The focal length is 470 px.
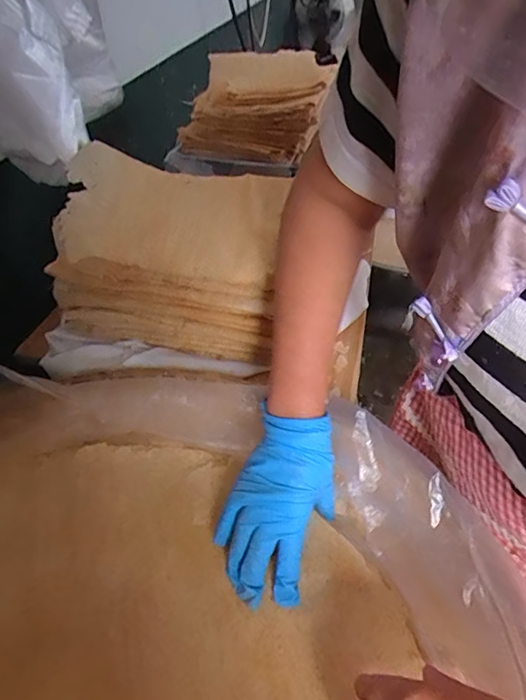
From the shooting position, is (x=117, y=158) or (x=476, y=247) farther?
(x=117, y=158)

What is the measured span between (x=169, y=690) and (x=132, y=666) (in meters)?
0.038

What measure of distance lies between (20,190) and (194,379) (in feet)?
1.514

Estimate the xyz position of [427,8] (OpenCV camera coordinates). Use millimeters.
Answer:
(75, -156, 213)

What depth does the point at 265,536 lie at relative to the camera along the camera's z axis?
42.0 centimetres

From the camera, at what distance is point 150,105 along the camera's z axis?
103.1 centimetres

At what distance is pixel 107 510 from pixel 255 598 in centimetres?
18.0

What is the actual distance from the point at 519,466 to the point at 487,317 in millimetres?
102

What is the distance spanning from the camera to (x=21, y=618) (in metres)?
0.423

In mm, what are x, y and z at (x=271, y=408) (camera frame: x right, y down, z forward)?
(8, 55, 439)

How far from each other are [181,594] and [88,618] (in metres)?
0.083

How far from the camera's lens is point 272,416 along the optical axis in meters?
0.433

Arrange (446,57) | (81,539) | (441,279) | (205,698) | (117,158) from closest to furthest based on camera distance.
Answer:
1. (446,57)
2. (441,279)
3. (205,698)
4. (81,539)
5. (117,158)

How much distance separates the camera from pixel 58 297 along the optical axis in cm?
57.4

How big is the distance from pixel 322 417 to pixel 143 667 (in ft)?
0.849

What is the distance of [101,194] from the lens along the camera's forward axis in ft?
1.872

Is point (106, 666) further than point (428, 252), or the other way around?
point (106, 666)

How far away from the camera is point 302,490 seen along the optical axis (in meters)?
0.418

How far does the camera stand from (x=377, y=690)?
1.016 ft

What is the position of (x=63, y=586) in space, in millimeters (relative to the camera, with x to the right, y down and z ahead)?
(-188, 224, 442)

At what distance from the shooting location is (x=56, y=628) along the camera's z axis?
0.416m

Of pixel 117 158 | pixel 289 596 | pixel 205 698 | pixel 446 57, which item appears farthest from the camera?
pixel 117 158

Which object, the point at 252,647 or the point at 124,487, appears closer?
the point at 252,647
